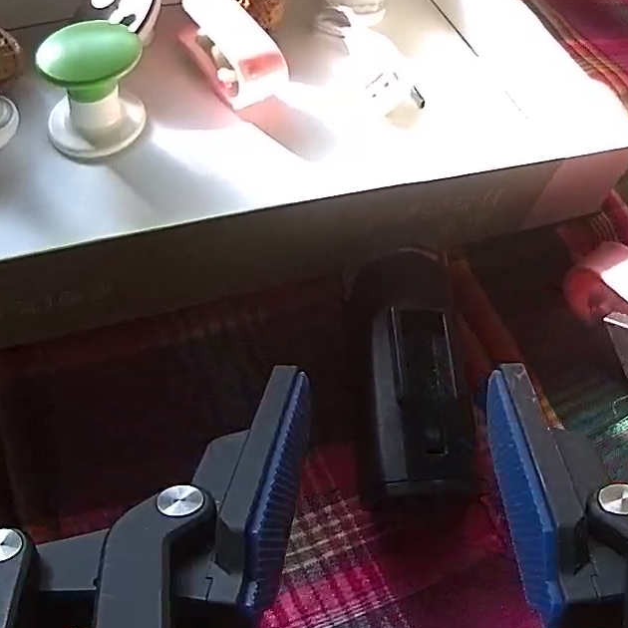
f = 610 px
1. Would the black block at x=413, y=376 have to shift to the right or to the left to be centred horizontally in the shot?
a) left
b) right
a
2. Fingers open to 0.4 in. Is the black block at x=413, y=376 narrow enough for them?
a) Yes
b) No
b
